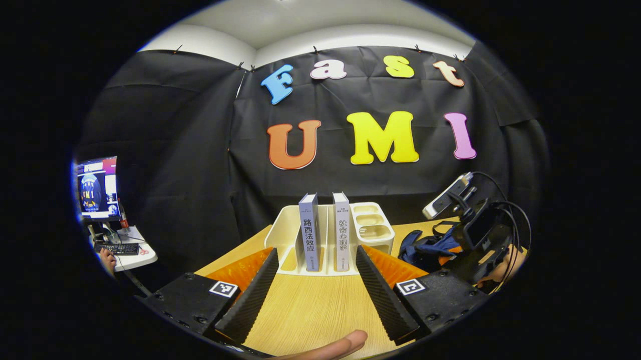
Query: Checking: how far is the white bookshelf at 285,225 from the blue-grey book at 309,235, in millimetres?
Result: 191
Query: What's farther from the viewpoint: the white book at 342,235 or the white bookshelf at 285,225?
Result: white bookshelf
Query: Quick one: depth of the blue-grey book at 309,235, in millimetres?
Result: 366
